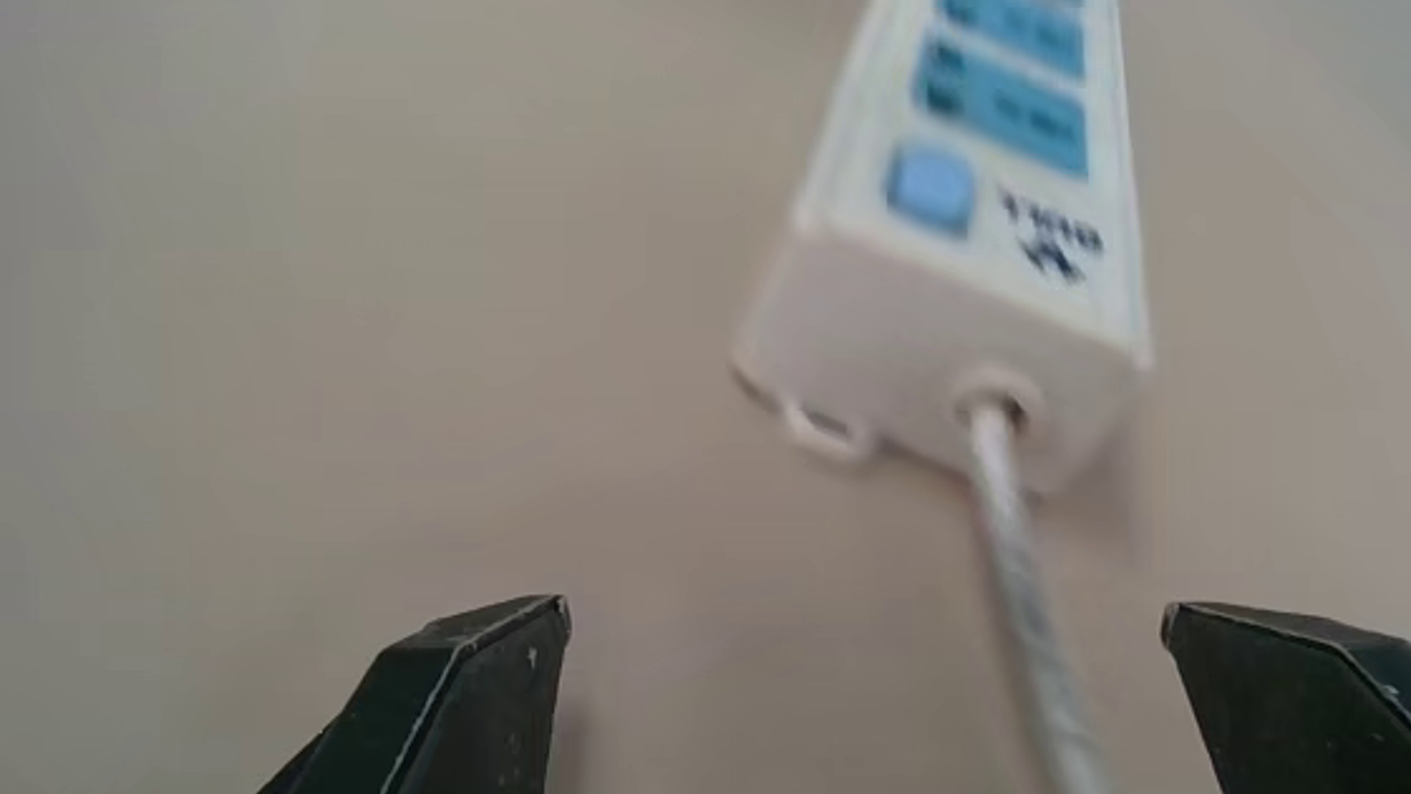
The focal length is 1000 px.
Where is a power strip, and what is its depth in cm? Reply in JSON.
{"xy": [953, 268], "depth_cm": 14.2}
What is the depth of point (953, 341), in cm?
15.0
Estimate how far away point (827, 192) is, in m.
0.144
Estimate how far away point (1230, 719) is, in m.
0.092
